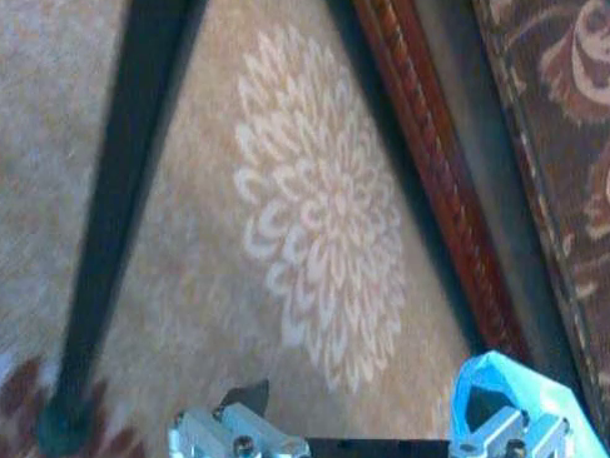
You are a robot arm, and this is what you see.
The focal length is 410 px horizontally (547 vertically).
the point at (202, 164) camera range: 46.1 cm
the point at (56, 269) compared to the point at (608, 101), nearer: the point at (56, 269)
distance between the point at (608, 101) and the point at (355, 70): 42.6 cm
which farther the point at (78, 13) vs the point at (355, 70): the point at (355, 70)
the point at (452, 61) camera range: 65.9 cm
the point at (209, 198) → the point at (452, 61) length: 43.8 cm
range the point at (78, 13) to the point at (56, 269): 17.5 cm
